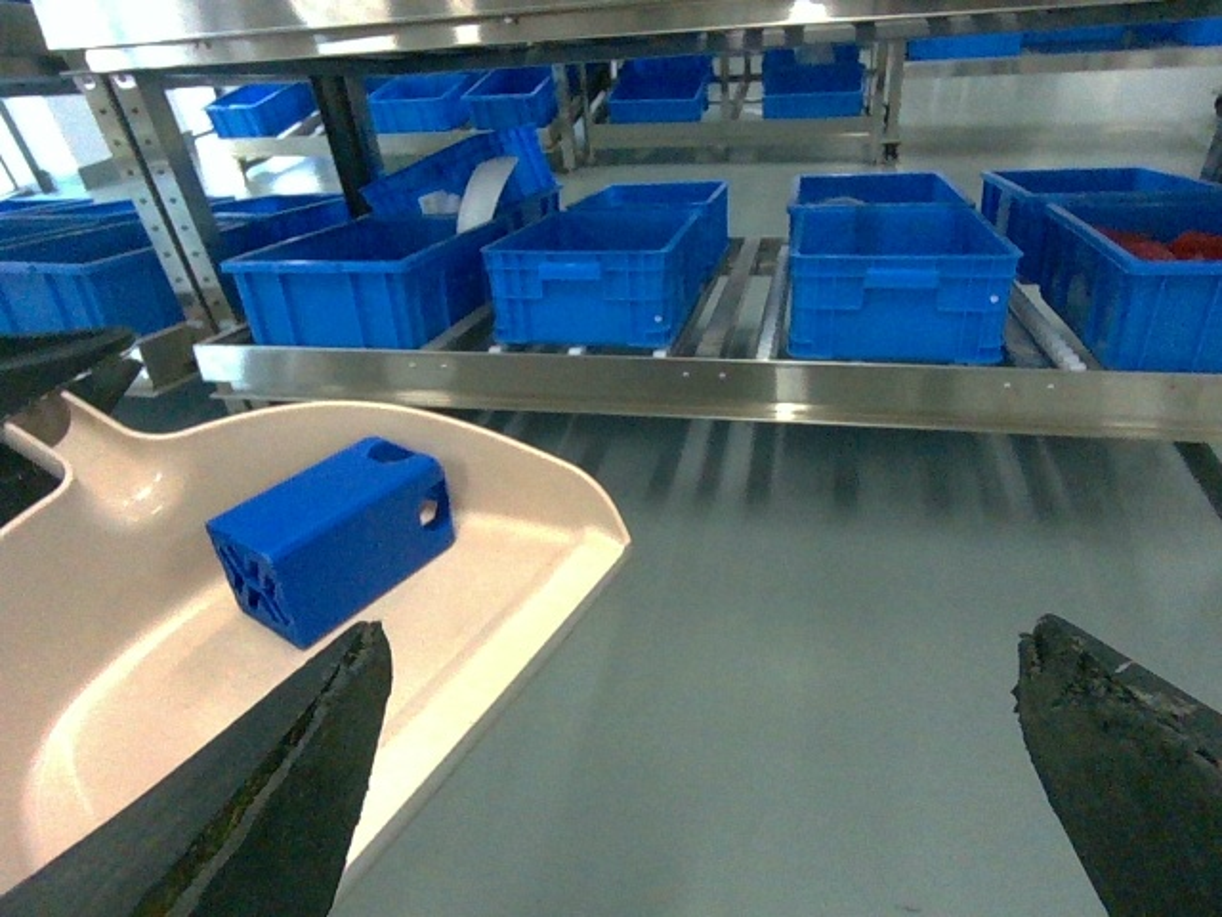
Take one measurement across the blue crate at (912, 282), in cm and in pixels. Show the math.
Actual size ~ 30.3 cm
Endpoints: (794, 279), (1011, 285)
Size in the image = sqrt((1011 - 794)**2 + (285 - 279)**2) = 217 px
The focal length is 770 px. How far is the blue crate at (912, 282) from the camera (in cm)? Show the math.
Distance = focal length * actual size / size in the image = 770 * 30.3 / 217 = 107.5 cm
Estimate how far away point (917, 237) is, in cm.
145.0
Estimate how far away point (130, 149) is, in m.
1.299
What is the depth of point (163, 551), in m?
0.308
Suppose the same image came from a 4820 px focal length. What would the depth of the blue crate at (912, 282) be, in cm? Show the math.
Distance = focal length * actual size / size in the image = 4820 * 30.3 / 217 = 673.0 cm
